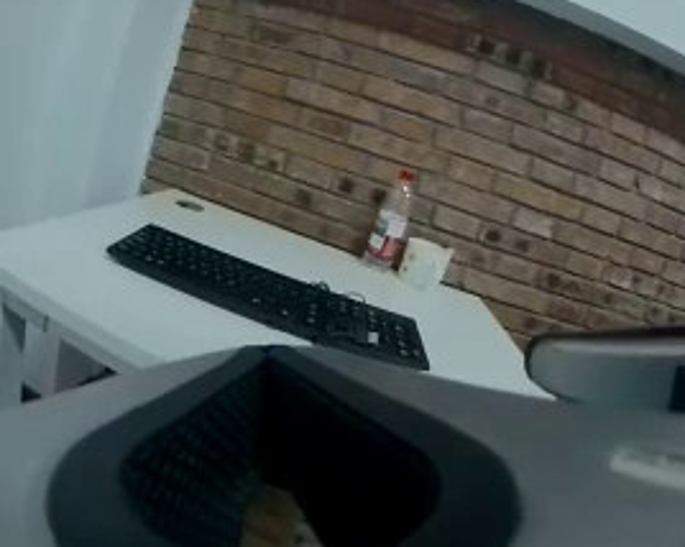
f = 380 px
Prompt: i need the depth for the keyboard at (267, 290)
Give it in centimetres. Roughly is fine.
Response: 52 cm

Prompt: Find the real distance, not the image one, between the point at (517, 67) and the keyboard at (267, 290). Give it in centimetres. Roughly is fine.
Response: 75 cm

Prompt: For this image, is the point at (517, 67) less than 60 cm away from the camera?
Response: no

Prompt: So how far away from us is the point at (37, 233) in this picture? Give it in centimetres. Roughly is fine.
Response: 42 cm

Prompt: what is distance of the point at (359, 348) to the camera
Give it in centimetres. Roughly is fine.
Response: 48 cm

